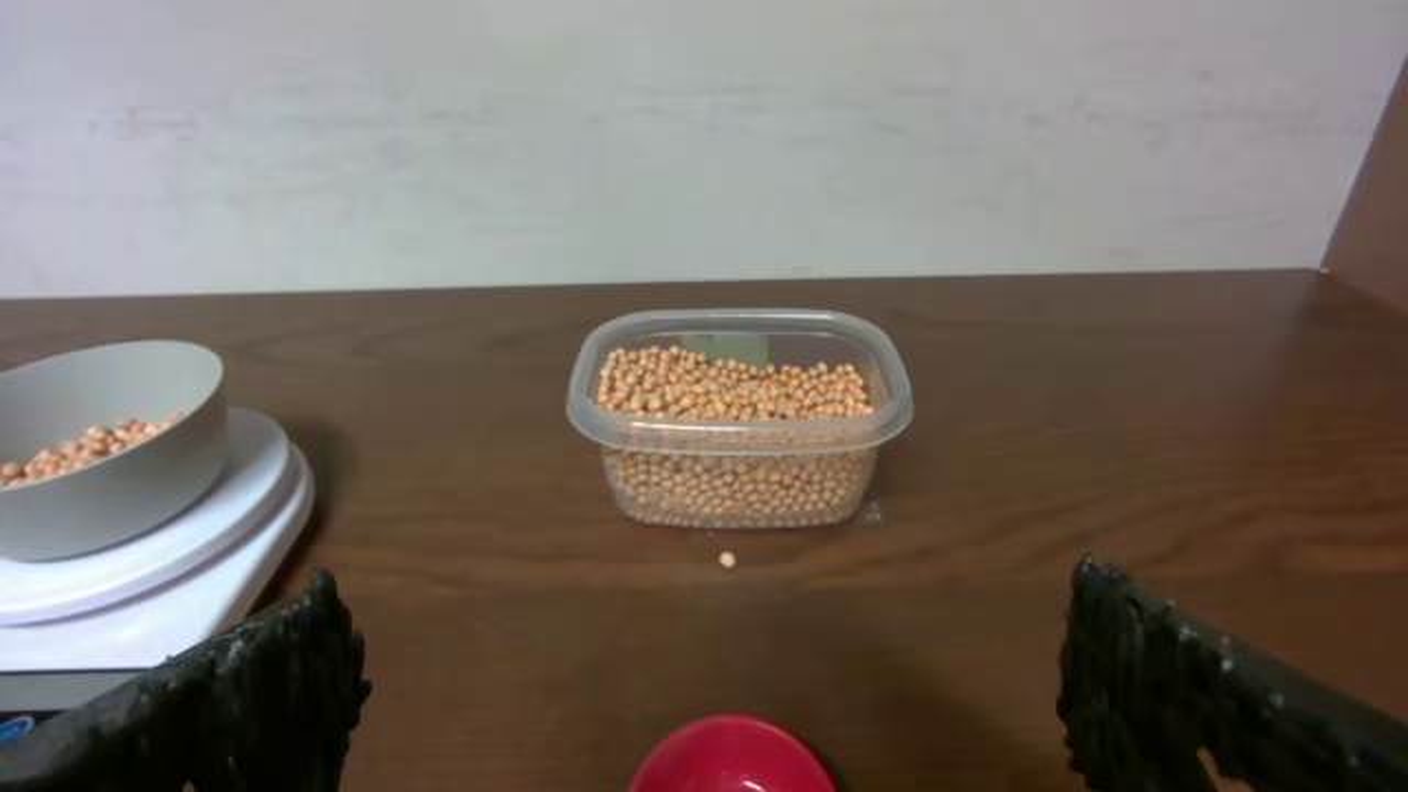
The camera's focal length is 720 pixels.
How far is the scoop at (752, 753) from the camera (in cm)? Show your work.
Actual size ~ 4.9 cm
Edge pixels: (650, 753), (810, 753)
Apparent size = 810 - 650 = 160 px
Distance = focal length * actual size / apparent size = 720 * 4.9 / 160 = 22.1 cm
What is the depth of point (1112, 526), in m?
0.350
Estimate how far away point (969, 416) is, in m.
0.438
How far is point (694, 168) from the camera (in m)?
0.573
